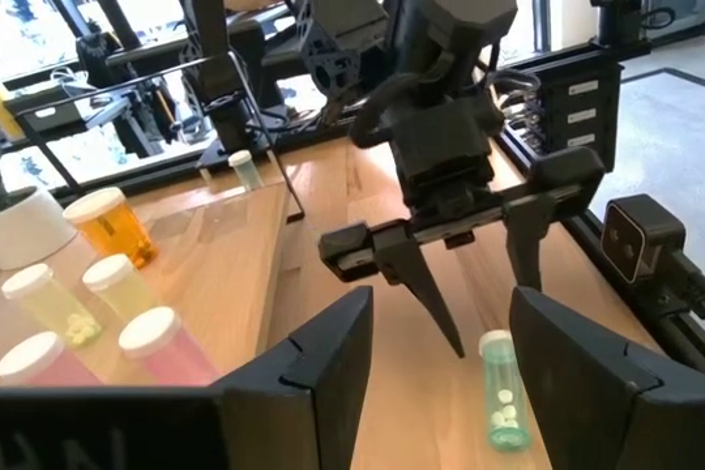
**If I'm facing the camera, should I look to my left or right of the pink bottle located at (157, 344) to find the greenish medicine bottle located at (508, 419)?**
Left

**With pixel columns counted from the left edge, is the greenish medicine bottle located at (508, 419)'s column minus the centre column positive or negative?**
Positive

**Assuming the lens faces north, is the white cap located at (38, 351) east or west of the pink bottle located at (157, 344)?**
West

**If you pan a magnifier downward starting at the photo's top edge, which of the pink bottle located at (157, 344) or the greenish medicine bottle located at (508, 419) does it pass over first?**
The pink bottle

